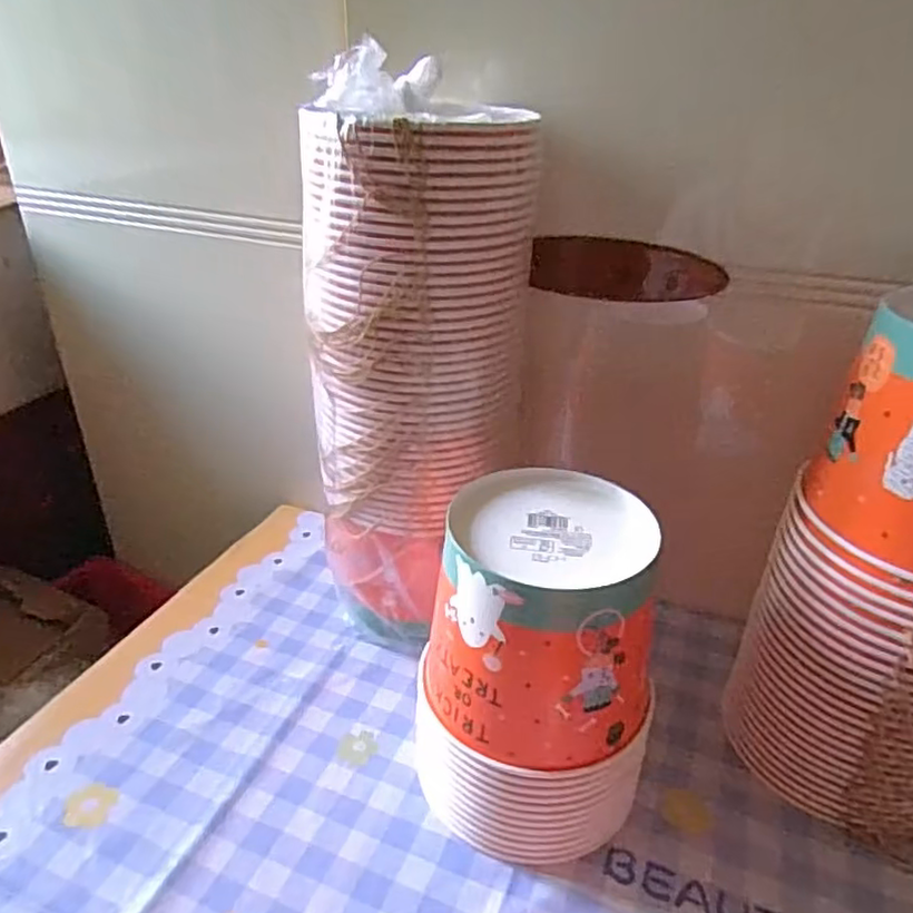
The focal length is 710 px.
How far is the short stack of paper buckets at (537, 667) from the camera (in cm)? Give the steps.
Edge pixels: (550, 469), (527, 866)
Physical size: about 27.4 cm
Size in the image = sqrt((550 - 527)^2 + (866 - 469)^2) = 398 px
Distance from the camera = focal length * physical size / size in the image = 710 * 27.4 / 398 = 48.9 cm
